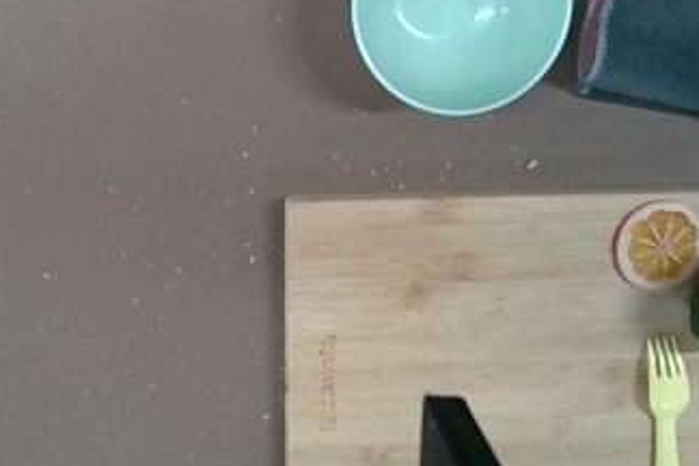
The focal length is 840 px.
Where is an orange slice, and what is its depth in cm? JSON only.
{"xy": [661, 238], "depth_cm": 51.2}
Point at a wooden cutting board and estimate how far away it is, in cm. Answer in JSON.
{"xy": [495, 300], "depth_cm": 52.1}
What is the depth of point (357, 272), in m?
0.52
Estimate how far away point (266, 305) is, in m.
0.53
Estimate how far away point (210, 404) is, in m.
0.55
